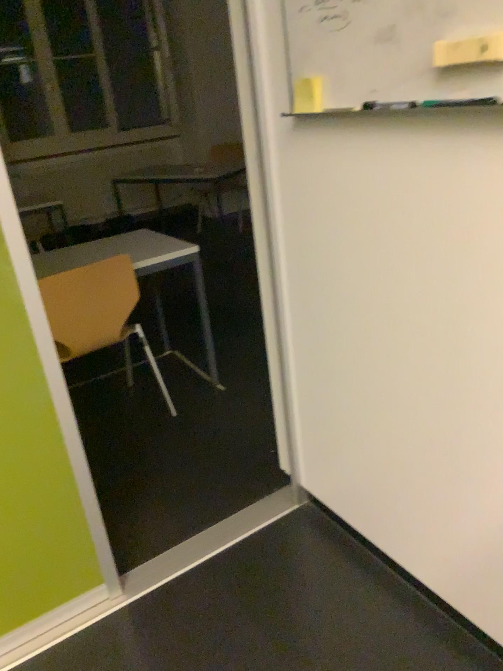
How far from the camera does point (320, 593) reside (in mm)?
1654

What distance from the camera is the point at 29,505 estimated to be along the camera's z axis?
1.52m

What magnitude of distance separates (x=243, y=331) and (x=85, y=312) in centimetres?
131

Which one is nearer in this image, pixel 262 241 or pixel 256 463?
pixel 262 241

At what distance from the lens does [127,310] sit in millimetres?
2465

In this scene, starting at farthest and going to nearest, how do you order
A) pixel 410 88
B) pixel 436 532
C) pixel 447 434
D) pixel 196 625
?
pixel 196 625
pixel 436 532
pixel 447 434
pixel 410 88

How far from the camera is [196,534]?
1.92 m

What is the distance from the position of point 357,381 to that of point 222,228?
355 centimetres

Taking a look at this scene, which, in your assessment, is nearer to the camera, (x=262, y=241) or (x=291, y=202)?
(x=291, y=202)

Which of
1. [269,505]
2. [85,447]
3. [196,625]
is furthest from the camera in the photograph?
[85,447]

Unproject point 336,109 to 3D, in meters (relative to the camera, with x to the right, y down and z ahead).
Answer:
(0.19, -0.49, 1.23)

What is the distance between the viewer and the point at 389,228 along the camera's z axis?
1.24m

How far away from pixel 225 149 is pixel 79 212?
1346 millimetres

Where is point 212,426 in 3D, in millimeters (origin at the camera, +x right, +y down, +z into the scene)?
(-176, 406, 2525)

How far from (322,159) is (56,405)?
2.97ft

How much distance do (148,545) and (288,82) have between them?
1482mm

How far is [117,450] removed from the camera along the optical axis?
2.44 m

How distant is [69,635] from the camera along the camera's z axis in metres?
1.61

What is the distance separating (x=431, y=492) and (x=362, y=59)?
39.9 inches

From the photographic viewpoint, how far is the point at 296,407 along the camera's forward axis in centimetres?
184

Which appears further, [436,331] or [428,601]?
[428,601]

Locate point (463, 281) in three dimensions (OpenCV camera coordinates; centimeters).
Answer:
(41, -11, 111)

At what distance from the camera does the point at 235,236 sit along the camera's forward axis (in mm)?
4792
